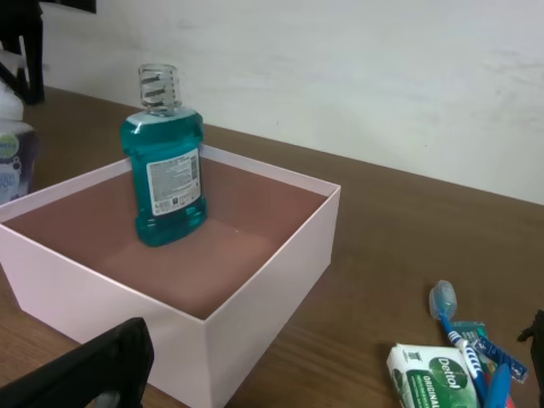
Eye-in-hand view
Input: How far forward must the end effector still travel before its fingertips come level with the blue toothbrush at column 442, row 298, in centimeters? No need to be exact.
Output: The blue toothbrush at column 442, row 298: 19 centimeters.
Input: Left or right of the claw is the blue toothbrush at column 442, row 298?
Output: Pretty sure it's right.
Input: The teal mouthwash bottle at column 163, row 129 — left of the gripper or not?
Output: Yes
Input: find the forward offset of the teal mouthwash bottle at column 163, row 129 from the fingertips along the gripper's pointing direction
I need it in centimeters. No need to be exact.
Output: 25 centimeters from the fingertips.
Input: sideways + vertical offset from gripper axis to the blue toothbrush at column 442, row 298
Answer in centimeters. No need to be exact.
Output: It's 10 centimeters right and 14 centimeters down.
